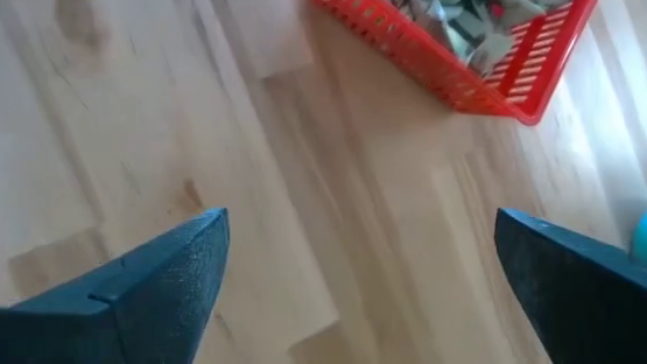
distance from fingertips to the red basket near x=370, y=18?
approx 126 millimetres

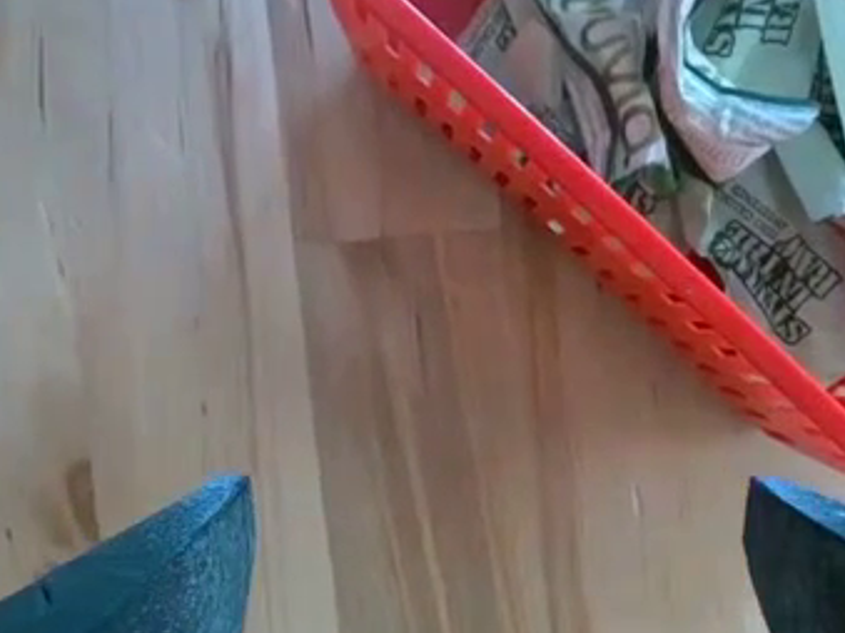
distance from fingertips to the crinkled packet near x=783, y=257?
approx 91 millimetres

